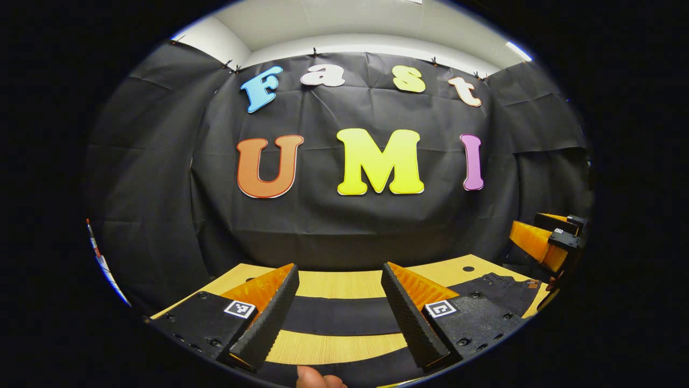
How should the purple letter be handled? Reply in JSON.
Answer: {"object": "purple letter I", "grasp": "pinch gently across the narrow middle of the stem", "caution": "ease it off the backdrop slowly to avoid bending it or pulling the cloth"}
Assess if the wooden table at (344, 283) is at a larger distance from the camera than the surface at (358, 266).
Answer: no
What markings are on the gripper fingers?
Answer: Each has a square black-and-white fiducial-style tag.
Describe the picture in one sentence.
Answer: A fisheye view shows two gripper fingers over a light wood surface, with colorful letters spelling "Fast UMI" on a black cloth backdrop.
